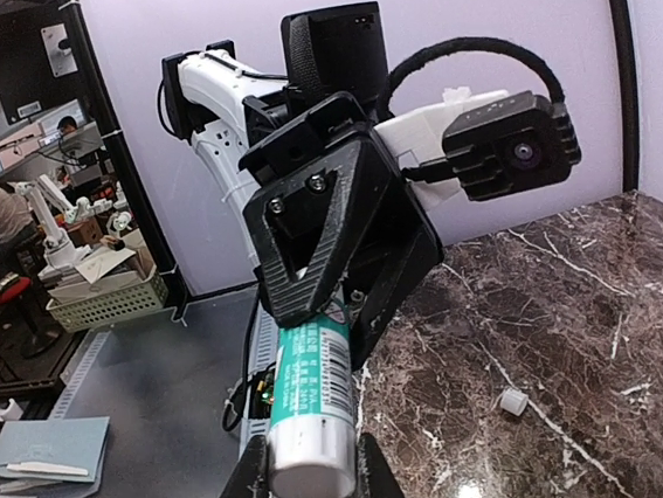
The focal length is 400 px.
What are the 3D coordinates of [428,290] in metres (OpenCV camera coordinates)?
(0.150, 0.064, 0.608)

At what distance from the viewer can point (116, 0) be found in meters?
0.52

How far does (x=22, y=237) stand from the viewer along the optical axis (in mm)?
2569

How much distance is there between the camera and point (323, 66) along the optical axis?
0.21 m

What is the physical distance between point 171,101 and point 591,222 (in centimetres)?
72.7

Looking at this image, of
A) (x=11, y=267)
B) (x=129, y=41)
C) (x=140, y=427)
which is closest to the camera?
(x=140, y=427)

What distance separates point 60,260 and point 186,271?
1.998 ft

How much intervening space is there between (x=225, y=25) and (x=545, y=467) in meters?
0.72

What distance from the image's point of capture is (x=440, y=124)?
17.2 centimetres

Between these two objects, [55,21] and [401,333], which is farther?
[55,21]

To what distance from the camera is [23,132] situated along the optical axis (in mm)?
3219

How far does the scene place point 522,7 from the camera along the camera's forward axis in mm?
584

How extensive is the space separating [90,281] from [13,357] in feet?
8.34

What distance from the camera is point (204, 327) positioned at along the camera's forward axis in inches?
26.28

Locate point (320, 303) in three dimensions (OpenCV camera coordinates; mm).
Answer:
(-3, 16, 120)

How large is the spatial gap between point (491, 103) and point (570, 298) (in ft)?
1.50

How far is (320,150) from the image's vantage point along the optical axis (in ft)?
0.56

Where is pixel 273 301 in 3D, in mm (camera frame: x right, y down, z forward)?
(-19, 17, 129)

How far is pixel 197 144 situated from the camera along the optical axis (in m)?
0.48

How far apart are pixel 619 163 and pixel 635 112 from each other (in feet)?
0.41

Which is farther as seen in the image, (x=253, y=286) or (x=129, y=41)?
(x=253, y=286)

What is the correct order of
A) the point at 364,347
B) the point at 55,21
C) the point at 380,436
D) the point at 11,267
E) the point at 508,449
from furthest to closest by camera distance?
the point at 11,267, the point at 55,21, the point at 380,436, the point at 508,449, the point at 364,347

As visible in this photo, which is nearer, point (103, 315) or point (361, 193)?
point (361, 193)
